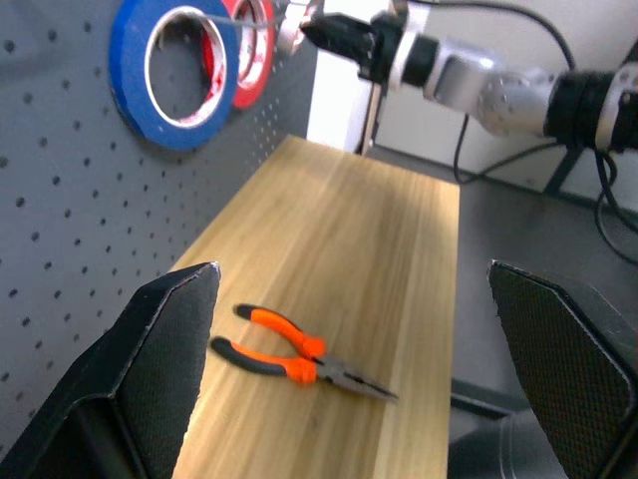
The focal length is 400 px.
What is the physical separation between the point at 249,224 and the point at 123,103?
23.9 cm

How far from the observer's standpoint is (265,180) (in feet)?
1.81

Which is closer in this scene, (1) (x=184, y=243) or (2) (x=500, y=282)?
(2) (x=500, y=282)

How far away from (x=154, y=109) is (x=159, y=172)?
6.5cm

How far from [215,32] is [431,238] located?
0.36 m

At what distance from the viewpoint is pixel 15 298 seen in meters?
0.23

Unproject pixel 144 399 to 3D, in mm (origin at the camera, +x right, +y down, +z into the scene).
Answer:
(-28, 26, 64)

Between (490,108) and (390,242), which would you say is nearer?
(490,108)

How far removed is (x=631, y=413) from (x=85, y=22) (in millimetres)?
281

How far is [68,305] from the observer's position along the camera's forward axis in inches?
10.86

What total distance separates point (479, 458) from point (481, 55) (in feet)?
1.38

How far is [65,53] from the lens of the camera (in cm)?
21.2

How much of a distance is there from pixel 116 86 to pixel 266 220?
10.32 inches

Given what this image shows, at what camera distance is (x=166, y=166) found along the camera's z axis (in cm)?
33.5

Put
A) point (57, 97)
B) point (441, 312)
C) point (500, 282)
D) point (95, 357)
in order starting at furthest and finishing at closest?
point (441, 312) > point (57, 97) > point (500, 282) > point (95, 357)

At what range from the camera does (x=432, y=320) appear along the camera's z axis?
41.8 centimetres

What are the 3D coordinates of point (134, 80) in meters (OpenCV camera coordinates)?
(-0.118, -0.104, 0.251)

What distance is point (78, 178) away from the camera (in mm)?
249

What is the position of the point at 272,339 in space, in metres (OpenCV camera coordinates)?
(-0.042, 0.092, 0.367)

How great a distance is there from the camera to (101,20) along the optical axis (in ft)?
0.74

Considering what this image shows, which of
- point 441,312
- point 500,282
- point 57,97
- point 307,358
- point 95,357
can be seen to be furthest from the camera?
point 441,312

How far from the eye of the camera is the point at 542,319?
0.260ft

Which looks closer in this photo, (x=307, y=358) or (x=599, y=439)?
(x=599, y=439)
